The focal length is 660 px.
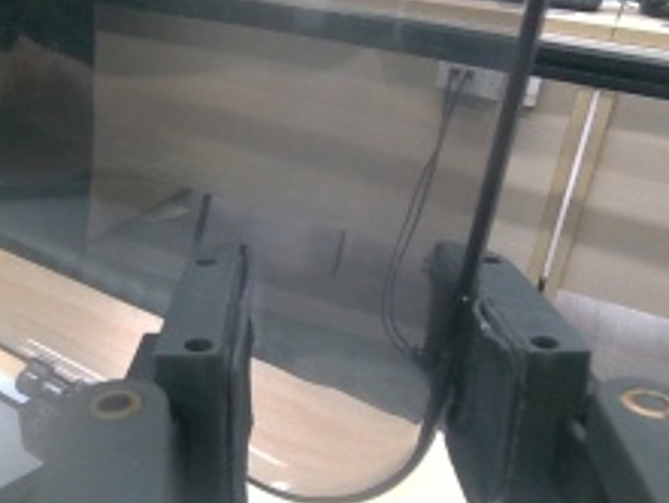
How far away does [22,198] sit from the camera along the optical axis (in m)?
0.145

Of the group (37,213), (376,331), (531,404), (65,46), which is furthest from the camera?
(37,213)

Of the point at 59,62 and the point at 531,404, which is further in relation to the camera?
the point at 59,62

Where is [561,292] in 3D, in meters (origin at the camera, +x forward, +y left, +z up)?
(1.325, -0.441, -0.080)

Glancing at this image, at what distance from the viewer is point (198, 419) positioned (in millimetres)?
73

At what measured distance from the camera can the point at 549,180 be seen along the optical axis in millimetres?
1238

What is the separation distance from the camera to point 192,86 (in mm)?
105

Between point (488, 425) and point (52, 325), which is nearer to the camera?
point (488, 425)

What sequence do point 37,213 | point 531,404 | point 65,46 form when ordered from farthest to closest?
point 37,213 → point 65,46 → point 531,404

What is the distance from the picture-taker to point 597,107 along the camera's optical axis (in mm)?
1159

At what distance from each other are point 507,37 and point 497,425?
4.7 centimetres

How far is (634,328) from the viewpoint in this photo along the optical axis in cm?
154.7

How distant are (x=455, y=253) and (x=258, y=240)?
0.032 metres

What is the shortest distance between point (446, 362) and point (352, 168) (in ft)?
0.099

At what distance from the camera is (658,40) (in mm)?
1054

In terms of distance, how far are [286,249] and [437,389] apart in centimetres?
3.1

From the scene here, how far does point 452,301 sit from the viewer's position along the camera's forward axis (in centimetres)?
9.2

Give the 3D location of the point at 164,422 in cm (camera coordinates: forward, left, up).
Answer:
(6.4, 1.7, -1.7)

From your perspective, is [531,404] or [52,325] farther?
[52,325]

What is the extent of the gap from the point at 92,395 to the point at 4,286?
96 millimetres

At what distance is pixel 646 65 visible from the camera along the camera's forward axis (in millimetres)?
781

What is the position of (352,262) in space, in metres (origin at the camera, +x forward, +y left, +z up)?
(0.096, -0.002, -0.002)

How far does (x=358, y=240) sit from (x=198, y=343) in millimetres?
31
